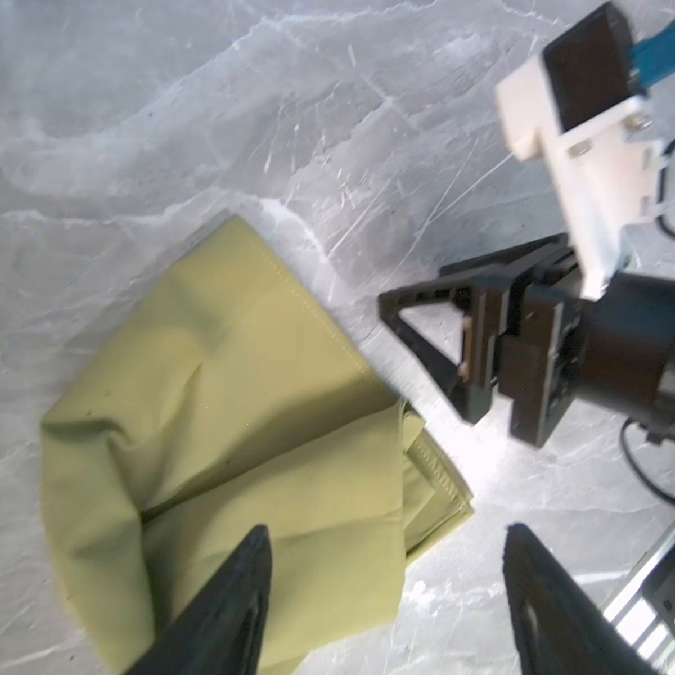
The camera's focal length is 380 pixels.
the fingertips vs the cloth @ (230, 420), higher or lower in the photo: Lower.
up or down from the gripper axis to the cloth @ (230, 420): Down.
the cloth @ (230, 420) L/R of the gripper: Left.
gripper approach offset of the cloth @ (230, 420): 4.8 in.
